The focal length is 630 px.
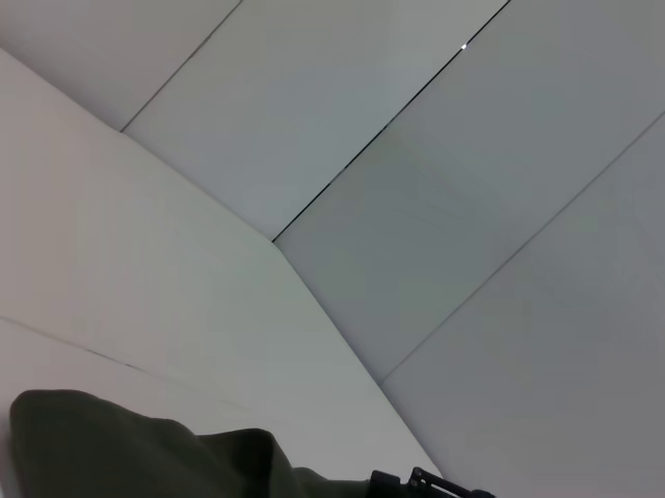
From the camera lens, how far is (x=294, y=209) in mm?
1177

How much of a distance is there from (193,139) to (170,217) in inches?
9.27

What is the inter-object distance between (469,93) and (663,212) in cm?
37.8

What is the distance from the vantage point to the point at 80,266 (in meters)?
0.498

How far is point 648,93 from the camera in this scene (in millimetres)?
925

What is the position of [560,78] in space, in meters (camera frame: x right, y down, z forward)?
(0.371, -0.277, 1.007)

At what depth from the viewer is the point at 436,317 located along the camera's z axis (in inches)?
38.34

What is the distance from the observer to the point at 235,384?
551mm

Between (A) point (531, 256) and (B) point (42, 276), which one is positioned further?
(A) point (531, 256)

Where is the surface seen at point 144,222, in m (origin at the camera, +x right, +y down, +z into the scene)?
(-0.200, -0.034, 0.707)

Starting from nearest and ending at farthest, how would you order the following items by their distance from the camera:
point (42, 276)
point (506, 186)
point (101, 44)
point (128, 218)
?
point (42, 276), point (128, 218), point (101, 44), point (506, 186)

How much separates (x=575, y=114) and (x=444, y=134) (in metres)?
0.210

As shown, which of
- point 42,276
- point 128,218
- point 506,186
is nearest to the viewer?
point 42,276

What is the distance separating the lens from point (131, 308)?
50.8 cm

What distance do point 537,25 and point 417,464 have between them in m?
0.730

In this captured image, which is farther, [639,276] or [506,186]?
[506,186]

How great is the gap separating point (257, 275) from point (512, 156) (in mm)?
447

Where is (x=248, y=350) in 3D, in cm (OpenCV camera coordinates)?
(-7.8, 9.9, 64.5)

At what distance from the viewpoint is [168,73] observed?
35.82 inches

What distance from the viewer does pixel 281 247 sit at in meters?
1.185

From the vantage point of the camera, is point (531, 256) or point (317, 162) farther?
point (317, 162)

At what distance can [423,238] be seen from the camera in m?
1.039

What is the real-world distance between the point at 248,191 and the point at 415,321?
0.367 metres
